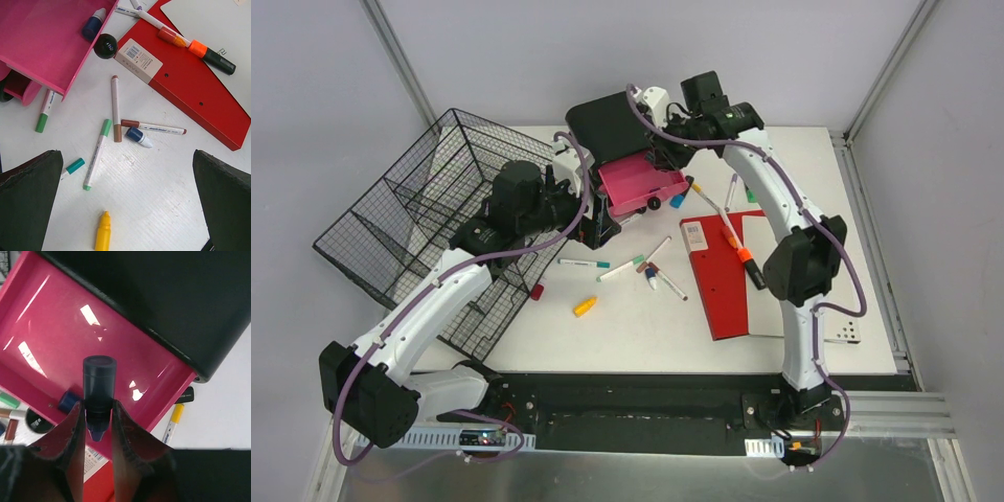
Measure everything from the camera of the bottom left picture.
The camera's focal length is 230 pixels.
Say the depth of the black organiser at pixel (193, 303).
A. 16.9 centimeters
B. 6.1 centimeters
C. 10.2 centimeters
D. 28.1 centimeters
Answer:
A. 16.9 centimeters
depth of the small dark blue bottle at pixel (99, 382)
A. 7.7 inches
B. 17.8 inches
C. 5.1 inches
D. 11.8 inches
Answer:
C. 5.1 inches
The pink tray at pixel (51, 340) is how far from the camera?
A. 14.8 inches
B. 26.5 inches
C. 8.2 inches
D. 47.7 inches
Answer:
C. 8.2 inches
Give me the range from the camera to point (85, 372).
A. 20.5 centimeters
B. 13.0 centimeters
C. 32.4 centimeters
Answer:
B. 13.0 centimeters
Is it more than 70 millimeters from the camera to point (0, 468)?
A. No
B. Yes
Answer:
A. No
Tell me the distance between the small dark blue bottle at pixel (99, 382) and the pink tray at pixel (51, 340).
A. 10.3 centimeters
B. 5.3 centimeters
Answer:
A. 10.3 centimeters
